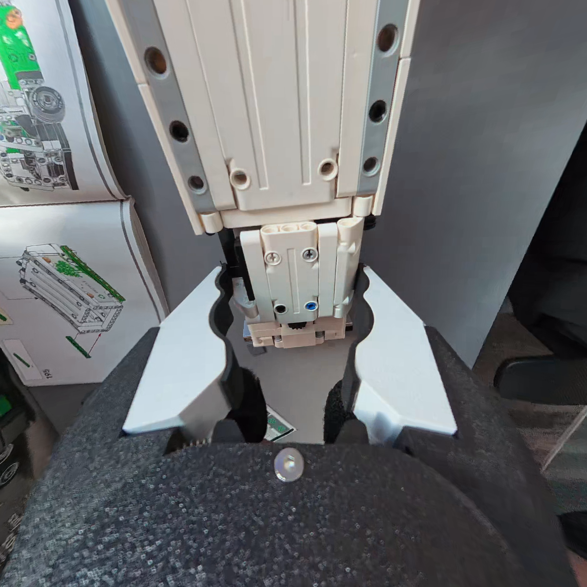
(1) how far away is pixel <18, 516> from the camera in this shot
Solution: 27.0 centimetres or so.
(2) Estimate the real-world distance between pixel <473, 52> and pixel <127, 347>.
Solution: I'd say 38.5 centimetres.
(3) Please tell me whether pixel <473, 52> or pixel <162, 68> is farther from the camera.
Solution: It would be pixel <473, 52>.
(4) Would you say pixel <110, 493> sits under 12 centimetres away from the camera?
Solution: Yes
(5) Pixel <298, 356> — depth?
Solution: Close to 27.7 centimetres.
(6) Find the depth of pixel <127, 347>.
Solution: 26.0 centimetres or so.
